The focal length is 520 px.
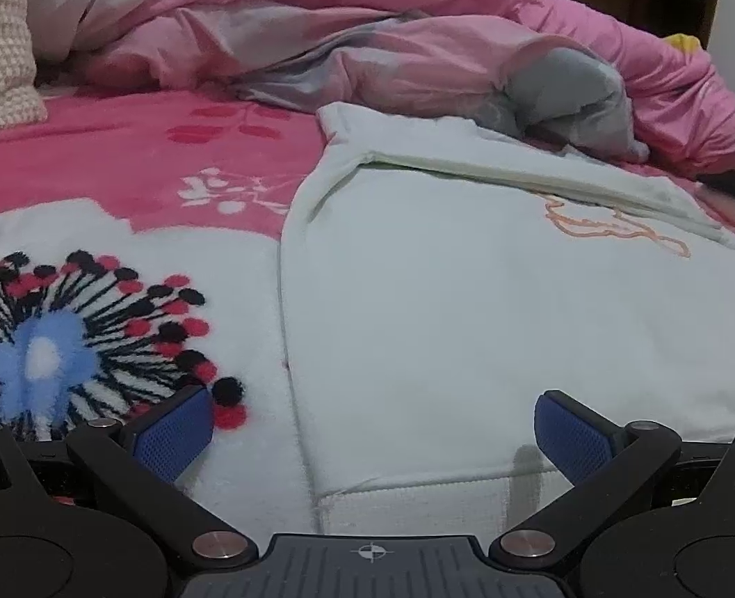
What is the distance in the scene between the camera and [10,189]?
0.790 feet

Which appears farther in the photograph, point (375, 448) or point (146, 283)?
point (146, 283)

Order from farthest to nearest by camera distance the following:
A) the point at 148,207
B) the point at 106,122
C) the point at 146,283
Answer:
the point at 106,122, the point at 148,207, the point at 146,283

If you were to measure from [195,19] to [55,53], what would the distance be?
176 millimetres

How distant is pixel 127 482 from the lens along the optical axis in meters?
0.07

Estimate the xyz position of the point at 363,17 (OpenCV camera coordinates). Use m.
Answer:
(-0.006, -0.346, 0.577)

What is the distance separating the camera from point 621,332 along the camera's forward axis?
0.735ft

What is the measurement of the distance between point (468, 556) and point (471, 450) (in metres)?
0.10

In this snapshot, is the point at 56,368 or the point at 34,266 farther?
the point at 34,266

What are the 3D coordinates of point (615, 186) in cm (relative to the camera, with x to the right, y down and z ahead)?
(24.9, -11.0, 47.2)

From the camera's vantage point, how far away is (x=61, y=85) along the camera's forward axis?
51.7cm

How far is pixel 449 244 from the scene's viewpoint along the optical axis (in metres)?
0.28

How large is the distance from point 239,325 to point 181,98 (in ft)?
1.44

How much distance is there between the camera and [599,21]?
2.320 ft

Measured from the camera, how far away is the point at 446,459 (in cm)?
15.1

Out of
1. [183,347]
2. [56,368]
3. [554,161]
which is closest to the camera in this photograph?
[56,368]

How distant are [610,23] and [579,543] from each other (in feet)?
2.95

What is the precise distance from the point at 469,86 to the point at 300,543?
621 mm

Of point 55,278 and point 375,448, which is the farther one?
point 55,278

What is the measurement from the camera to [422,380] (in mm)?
176

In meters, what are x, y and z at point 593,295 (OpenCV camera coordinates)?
(0.118, -0.001, 0.255)

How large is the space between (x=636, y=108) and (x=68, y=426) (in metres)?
0.91

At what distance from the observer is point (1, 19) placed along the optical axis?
352 millimetres
